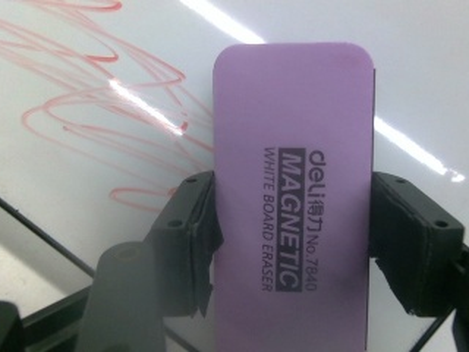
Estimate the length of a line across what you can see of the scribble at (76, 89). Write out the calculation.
True span ≈ 5.5 cm
Edge pixels: (30, 131), (129, 42)
Span in the image = √((129 - 30)² + (131 - 42)²) = 133 px
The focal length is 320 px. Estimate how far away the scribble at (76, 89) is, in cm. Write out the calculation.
Distance from the camera = focal length × true span / span in the image = 320 × 5.5 / 133 = 13.2 cm
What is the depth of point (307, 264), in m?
0.09
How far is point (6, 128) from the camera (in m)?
0.13
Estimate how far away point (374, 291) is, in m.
0.13
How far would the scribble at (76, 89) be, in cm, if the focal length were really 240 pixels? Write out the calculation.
Distance from the camera = focal length × true span / span in the image = 240 × 5.5 / 133 = 9.9 cm
